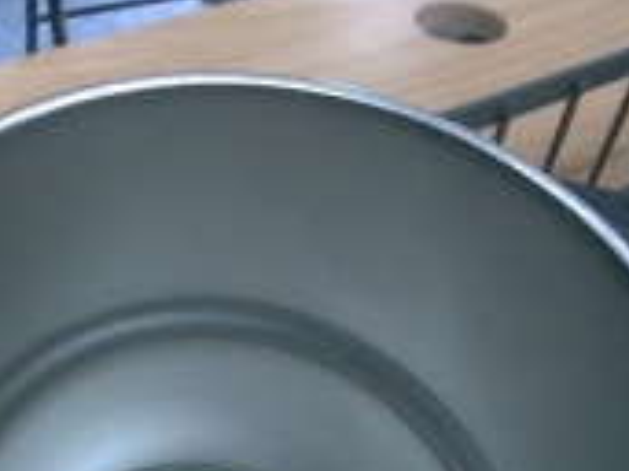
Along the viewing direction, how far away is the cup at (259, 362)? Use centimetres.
9.8
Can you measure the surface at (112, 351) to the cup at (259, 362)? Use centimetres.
1.8
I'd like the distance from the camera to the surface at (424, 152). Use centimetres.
8.2
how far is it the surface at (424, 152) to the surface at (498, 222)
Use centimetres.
0.9
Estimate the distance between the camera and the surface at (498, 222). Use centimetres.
8.2
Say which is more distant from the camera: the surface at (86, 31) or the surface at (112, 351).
surface at (86, 31)
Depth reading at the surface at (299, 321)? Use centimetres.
9.5
